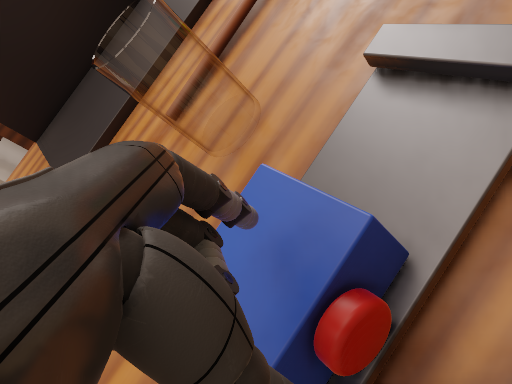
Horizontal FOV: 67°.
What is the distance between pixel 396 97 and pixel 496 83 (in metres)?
0.061

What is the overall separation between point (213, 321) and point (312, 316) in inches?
4.30

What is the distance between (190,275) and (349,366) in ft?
0.423

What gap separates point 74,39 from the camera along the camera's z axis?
782mm

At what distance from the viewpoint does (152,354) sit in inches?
2.94

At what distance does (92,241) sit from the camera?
6.6cm

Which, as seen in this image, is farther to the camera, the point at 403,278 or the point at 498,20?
the point at 498,20

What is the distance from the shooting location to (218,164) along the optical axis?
39.4 centimetres

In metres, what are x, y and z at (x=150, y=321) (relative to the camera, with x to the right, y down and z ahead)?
(-0.020, 0.024, 0.073)

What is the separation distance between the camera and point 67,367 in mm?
57

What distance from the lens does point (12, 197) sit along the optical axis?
0.213ft

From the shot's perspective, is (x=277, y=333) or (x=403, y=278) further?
(x=403, y=278)

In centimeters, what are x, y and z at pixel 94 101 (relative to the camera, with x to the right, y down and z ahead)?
(-28.6, -16.0, 69.1)

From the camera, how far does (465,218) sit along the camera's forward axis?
0.204m

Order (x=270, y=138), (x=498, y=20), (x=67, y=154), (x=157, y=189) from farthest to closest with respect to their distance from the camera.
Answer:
(x=67, y=154) > (x=270, y=138) > (x=498, y=20) > (x=157, y=189)

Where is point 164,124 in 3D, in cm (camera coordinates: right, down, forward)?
(-12.1, -8.9, 51.4)

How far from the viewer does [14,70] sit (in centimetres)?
74.2

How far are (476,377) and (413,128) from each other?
0.475 feet

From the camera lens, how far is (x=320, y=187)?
0.905ft

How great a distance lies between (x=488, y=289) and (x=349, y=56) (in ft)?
0.755

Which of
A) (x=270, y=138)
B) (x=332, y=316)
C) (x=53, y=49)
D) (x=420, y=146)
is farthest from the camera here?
(x=53, y=49)

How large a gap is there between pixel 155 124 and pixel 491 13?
0.399 m

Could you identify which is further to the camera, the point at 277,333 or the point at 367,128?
the point at 367,128
